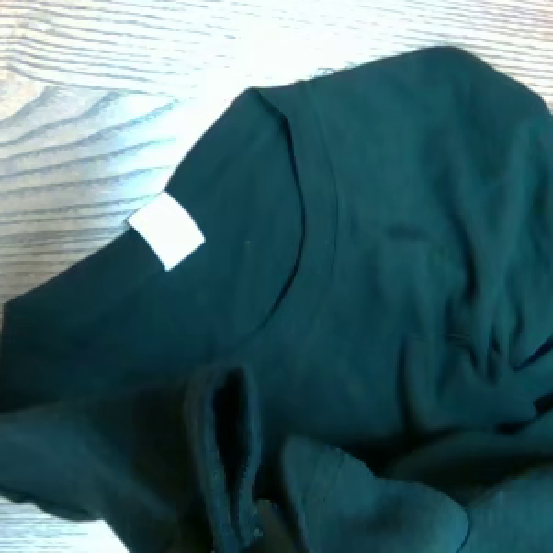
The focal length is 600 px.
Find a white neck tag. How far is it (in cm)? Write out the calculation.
Location: (164, 225)
Endpoints: (147, 205), (188, 255)
Apparent size = √((188 − 147)² + (255 − 205)²) = 65 px
Real size ≈ 3.4 cm
Distance = focal length × real size ÷ apparent size = 600 × 3.4 ÷ 65 = 31.4 cm
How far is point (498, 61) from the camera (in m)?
0.342
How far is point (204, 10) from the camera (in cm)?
31.2
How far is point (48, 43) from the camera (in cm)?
30.1
